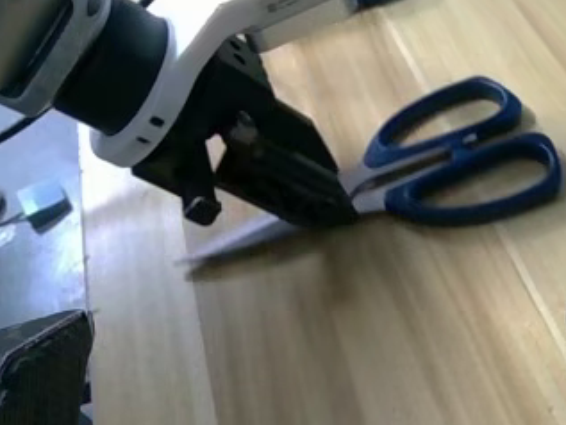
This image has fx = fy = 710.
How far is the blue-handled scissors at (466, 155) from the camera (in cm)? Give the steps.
Actual span ≈ 8.5 cm
Edge pixels: (353, 200), (528, 132)
Span in pixels = √((528 − 353)² + (200 − 132)²) = 188 px
Distance from the camera = focal length × actual span / span in pixels = 710 × 8.5 / 188 = 32.1 cm
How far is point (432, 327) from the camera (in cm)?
28.4
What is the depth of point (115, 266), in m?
0.343
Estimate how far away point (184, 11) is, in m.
0.259
